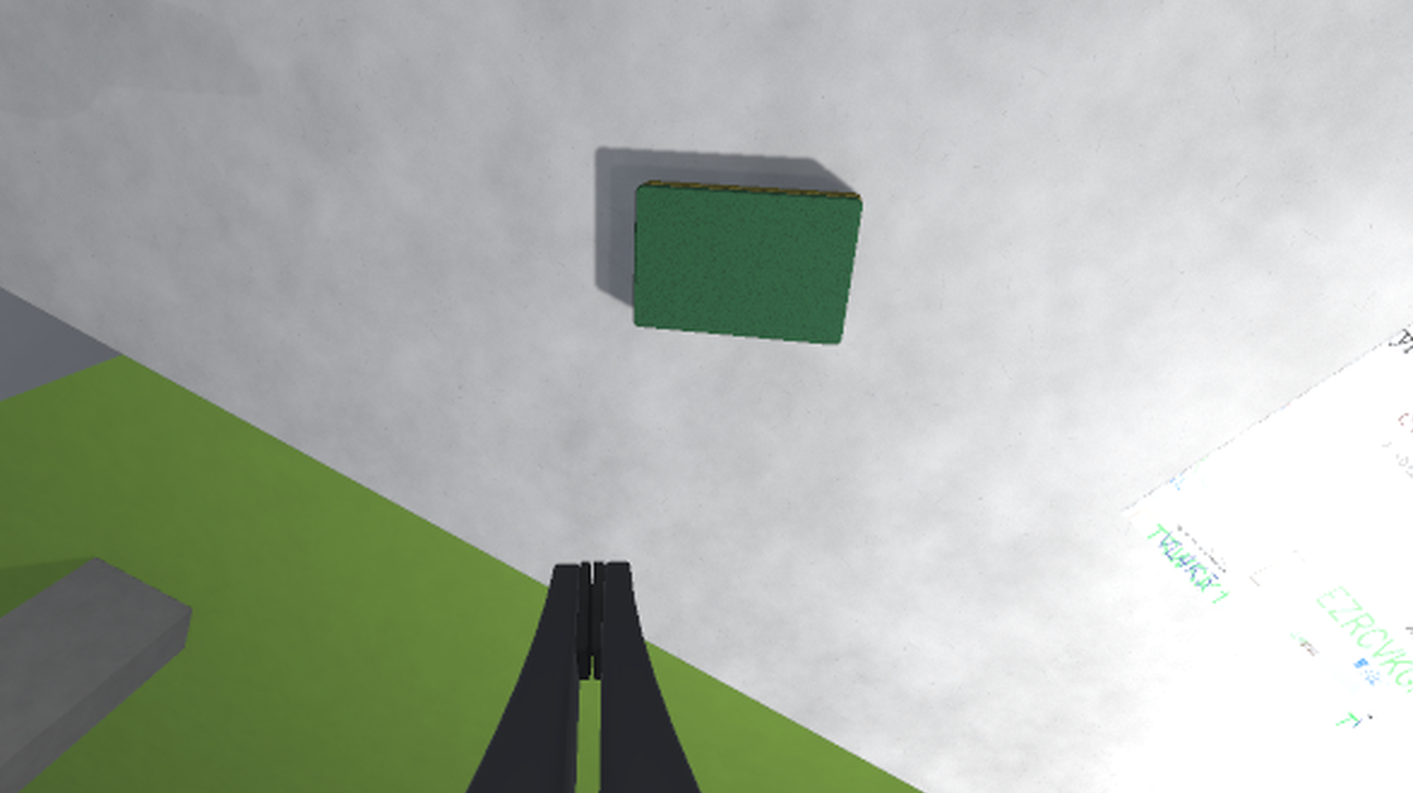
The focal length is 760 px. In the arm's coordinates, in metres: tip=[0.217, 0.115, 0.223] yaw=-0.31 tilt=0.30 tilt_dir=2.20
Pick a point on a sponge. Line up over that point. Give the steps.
Sponge: at (743, 260)
Going straight down, the gripper lands at: (732, 293)
Offset right in the image: about 0.005 m
Offset up in the image: about 0.017 m
Image right, in the arm's axes = (cos(yaw), sin(yaw)) = (cos(-0.31), sin(-0.31)) = (0.952, -0.305)
Image up, in the arm's axes = (-sin(yaw), cos(yaw)) = (0.305, 0.952)
Move = offset right * image right + offset up * image up = 0.005 * (0.952, -0.305) + 0.017 * (0.305, 0.952) = (0.010, 0.015) m
New position = tip + move = (0.217, 0.115) + (0.010, 0.015) = (0.227, 0.130) m
Distance to move = sqrt(0.010^2 + 0.015^2) = 0.018 m
Lined up before the move (within 0.02 m)? 0.018 < 0.02, so yes
